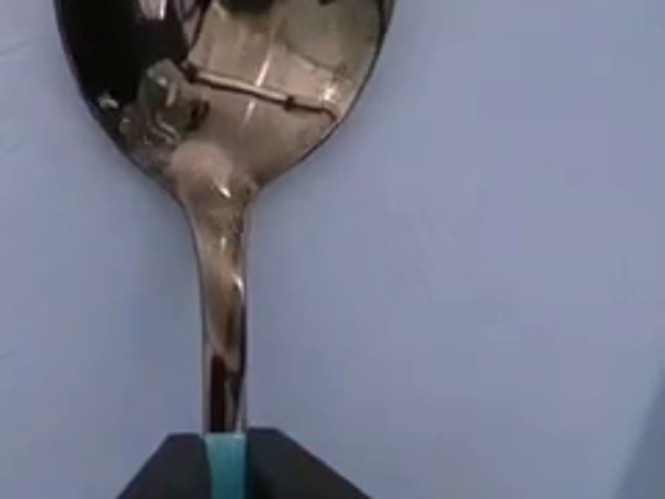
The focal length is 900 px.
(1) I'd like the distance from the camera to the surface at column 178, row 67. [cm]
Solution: ~10.7 centimetres
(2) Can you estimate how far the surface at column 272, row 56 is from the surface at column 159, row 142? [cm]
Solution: ~1.7 centimetres
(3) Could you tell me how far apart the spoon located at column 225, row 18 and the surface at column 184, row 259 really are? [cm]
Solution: ~3.0 centimetres
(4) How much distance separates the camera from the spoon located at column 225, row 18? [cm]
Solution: ~10.8 centimetres
